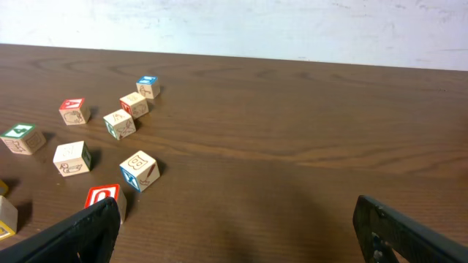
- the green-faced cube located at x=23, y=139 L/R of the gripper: left
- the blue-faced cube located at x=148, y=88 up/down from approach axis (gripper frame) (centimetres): down by 3.3
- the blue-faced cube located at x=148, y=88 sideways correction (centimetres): left by 14.7
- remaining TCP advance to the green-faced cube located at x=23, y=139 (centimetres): 19.9
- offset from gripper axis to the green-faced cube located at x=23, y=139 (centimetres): left by 27.2, down by 6.6
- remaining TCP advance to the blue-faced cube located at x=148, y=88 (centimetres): 33.3
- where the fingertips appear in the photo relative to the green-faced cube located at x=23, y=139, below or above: below
